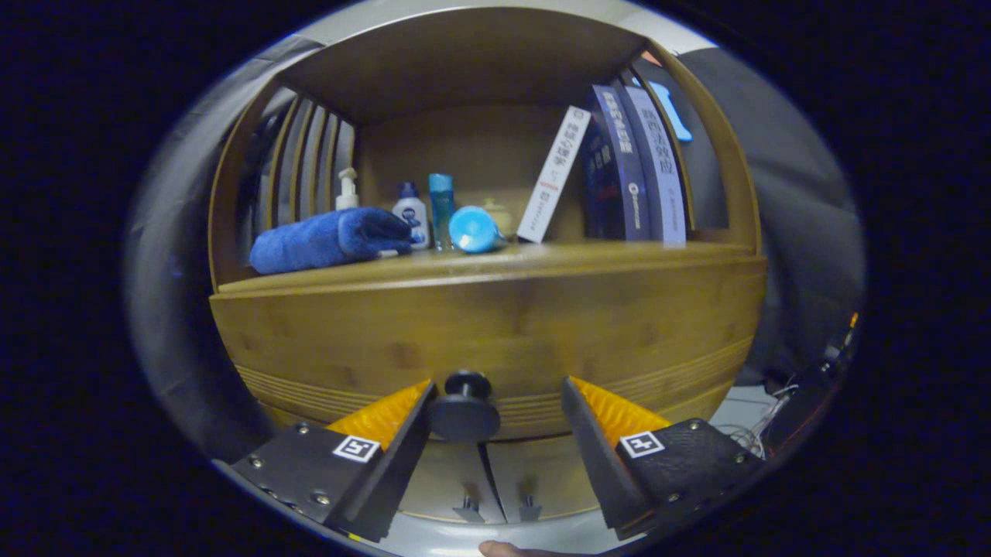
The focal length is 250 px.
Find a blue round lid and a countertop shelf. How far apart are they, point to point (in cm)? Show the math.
Blue round lid: pixel (474, 230), depth ≈ 16.9 cm
Countertop shelf: pixel (542, 259), depth ≈ 13.5 cm
Offset in the image plane ≈ 4.9 cm
Depth offset = 16.9 - 13.5 = 3.4 cm
Total distance = √(offset in the image plane² + depth offset²) = √(4.9² + 3.4²) = 6.0 cm
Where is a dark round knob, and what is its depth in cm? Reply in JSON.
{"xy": [464, 407], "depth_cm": 10.8}
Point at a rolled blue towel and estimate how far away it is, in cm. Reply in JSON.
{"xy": [329, 238], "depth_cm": 18.5}
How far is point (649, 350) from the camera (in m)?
0.15
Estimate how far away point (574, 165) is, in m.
0.41
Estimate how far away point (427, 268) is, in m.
0.13
